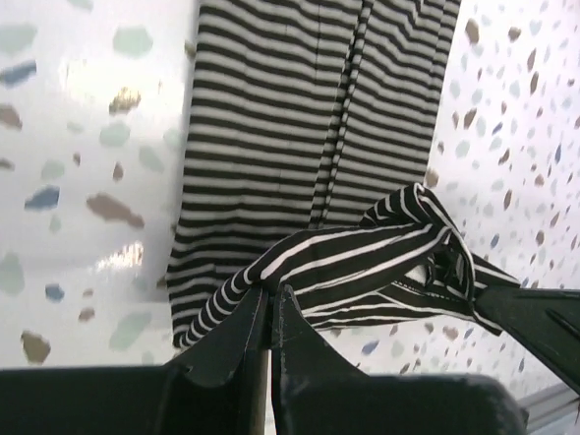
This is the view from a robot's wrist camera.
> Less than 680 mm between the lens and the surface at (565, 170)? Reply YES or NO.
YES.
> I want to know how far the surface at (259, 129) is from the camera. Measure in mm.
235 mm.
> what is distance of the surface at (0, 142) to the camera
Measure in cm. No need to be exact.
18 cm.
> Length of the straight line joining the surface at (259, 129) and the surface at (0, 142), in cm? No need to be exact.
13 cm.
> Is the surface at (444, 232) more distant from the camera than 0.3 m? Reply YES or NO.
NO.
